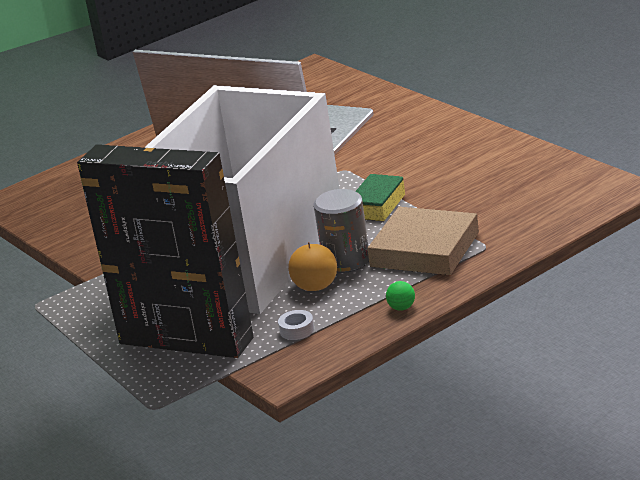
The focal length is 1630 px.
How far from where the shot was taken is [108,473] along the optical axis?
3295 millimetres

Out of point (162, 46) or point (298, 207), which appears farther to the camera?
point (162, 46)

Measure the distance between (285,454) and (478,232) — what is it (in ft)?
3.016

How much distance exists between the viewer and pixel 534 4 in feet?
16.915

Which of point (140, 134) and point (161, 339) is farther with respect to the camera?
point (140, 134)

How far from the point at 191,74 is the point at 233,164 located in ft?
0.737

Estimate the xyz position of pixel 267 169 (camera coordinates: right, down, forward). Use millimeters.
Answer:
(-77, -103, 2383)

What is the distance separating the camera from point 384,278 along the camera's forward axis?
2450 mm

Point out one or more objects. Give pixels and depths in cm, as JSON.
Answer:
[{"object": "box", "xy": [423, 240], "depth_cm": 246.3}]

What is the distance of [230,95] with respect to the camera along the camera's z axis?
8.515 feet

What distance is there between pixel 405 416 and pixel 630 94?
1.553m

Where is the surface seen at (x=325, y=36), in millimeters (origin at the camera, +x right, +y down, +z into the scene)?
(17, -646, 5161)

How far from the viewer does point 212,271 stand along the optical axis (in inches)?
88.51

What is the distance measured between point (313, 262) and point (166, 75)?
588mm

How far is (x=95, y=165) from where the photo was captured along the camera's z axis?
87.90 inches

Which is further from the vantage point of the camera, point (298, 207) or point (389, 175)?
point (389, 175)

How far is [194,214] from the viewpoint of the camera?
2209 mm

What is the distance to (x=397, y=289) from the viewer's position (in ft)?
7.699
